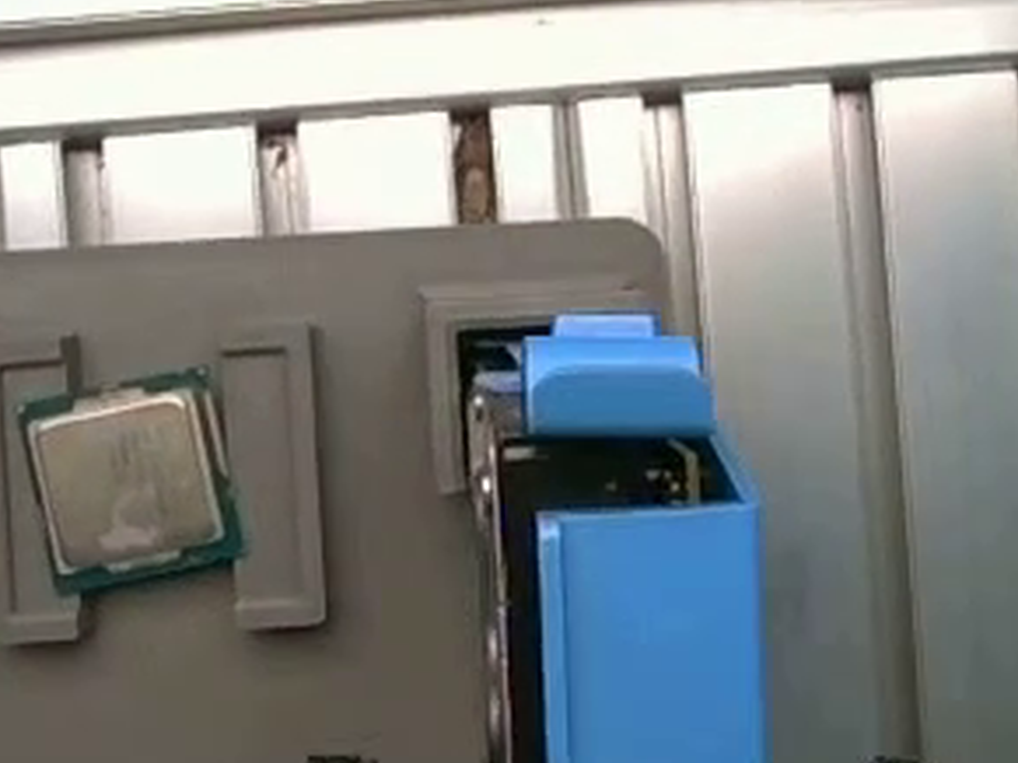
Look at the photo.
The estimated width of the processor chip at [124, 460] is 3.6 centimeters.
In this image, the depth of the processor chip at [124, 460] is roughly 26.3 centimeters.
